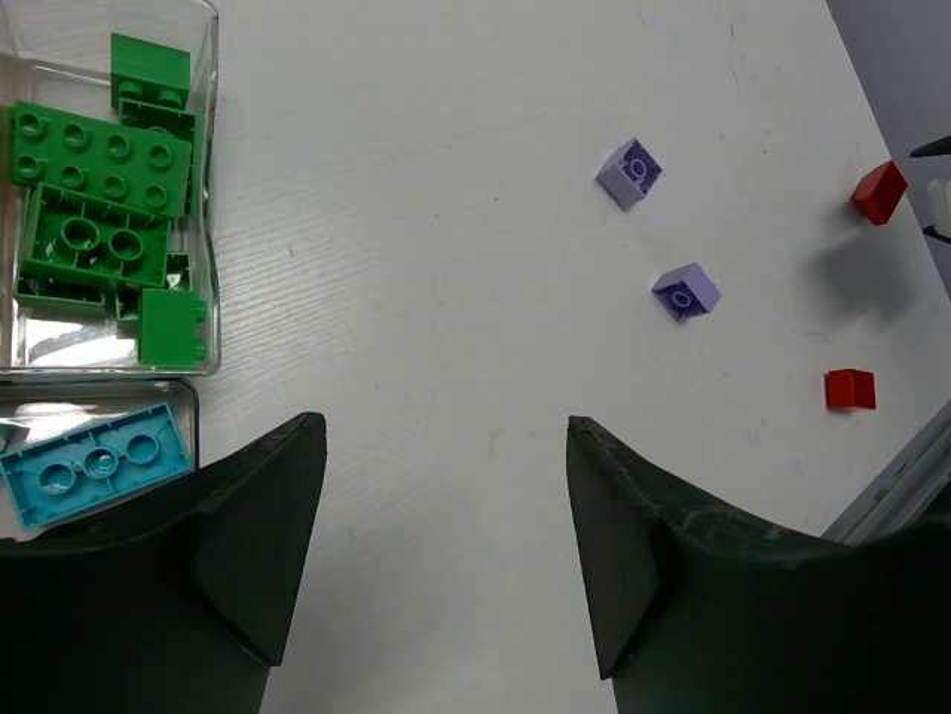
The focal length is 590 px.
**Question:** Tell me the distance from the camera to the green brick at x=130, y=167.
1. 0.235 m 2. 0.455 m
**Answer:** 1. 0.235 m

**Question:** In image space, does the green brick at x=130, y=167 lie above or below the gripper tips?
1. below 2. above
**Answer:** 2. above

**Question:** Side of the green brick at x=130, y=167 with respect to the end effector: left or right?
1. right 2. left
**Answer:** 2. left

